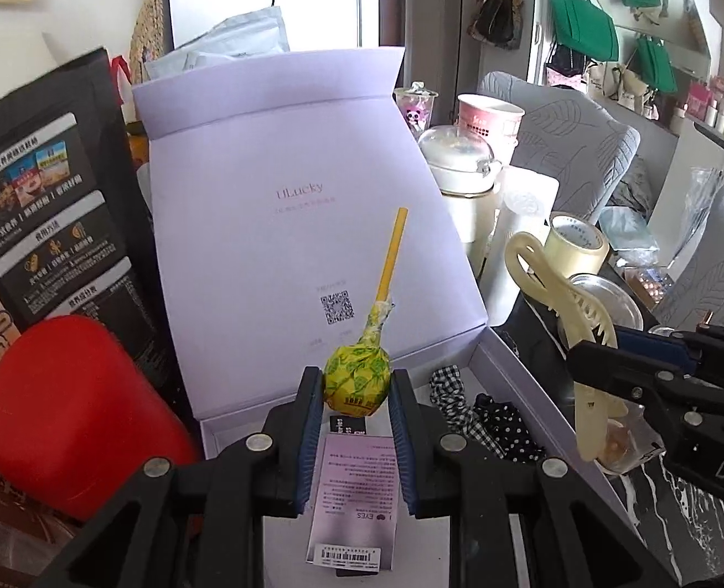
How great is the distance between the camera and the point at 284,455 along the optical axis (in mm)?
75

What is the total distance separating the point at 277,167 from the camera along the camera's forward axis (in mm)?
234

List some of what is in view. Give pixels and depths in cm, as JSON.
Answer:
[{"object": "yellow-wrapped lollipop", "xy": [357, 376], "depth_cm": 11.0}, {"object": "open lilac box", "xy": [515, 374], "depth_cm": 22.7}, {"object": "card", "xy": [355, 501], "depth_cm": 17.3}]

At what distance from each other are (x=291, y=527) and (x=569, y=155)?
2.187 ft

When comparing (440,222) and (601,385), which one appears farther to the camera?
(440,222)

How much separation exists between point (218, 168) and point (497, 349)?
24.9 cm

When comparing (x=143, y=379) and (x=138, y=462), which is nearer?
(x=138, y=462)

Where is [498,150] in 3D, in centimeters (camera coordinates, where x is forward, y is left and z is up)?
(35.8, -16.5, 17.1)

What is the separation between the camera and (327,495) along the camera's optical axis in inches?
6.87

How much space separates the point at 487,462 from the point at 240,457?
0.059m

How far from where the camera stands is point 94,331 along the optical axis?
0.122 metres

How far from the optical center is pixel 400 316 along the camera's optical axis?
230mm

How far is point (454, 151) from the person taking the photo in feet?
0.868

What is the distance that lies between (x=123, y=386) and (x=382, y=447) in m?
0.153

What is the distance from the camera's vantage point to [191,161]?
0.721 feet

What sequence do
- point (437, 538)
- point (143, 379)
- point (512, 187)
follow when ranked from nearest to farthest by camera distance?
point (143, 379) < point (437, 538) < point (512, 187)

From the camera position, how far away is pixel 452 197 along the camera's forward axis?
0.898 feet

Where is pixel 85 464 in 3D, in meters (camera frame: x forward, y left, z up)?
(0.089, 0.110, -0.069)
